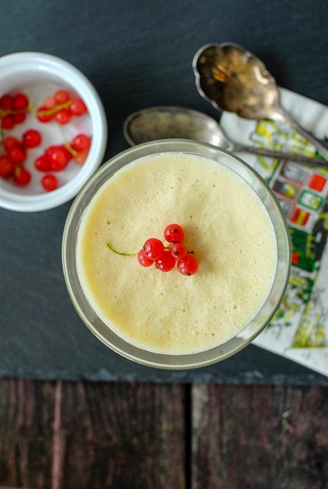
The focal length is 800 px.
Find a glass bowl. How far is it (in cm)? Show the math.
Location: (103, 327)
Edge pixels: (129, 358), (223, 150)
Span in pixels = sqrt((223 - 129)^2 + (358 - 150)^2) = 228 px
True span ≈ 9.7 cm
Distance from the camera = focal length * true span / span in pixels = 800 * 9.7 / 228 = 34.0 cm
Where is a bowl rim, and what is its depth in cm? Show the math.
Location: (111, 335)
Edge pixels: (129, 148), (196, 366)
Span in pixels = sqrt((196 - 129)^2 + (366 - 148)^2) = 228 px
True span ≈ 9.7 cm
Distance from the camera = focal length * true span / span in pixels = 800 * 9.7 / 228 = 34.0 cm
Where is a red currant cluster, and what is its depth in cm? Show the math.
Location: (168, 252)
Edge pixels: (143, 246), (196, 260)
Span in pixels = sqrt((196 - 143)^2 + (260 - 246)^2) = 55 px
True span ≈ 2.2 cm
Distance from the camera = focal length * true span / span in pixels = 800 * 2.2 / 55 = 32.0 cm
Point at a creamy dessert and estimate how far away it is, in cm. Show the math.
Location: (207, 234)
Edge pixels: (138, 159), (214, 346)
Span in pixels = sqrt((214 - 138)^2 + (346 - 159)^2) = 202 px
True span ≈ 8.4 cm
Distance from the camera = focal length * true span / span in pixels = 800 * 8.4 / 202 = 33.3 cm
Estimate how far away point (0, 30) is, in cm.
39.8
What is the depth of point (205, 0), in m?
0.393
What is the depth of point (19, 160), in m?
0.392
